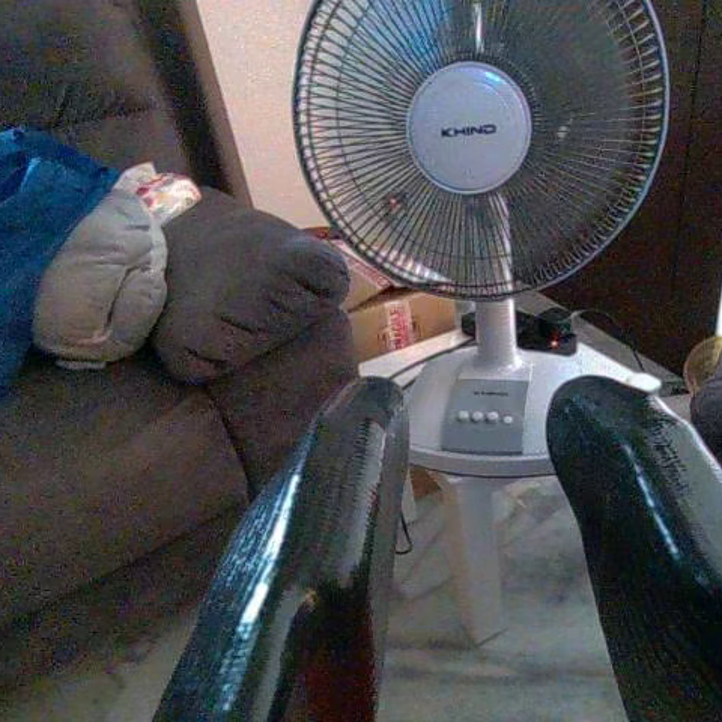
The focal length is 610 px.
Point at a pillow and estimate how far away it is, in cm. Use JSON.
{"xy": [101, 294], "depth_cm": 80.0}
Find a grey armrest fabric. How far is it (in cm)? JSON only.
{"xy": [251, 282], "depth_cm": 80.1}
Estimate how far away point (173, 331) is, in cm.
79.3
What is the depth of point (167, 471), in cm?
79.8
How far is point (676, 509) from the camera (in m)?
0.063
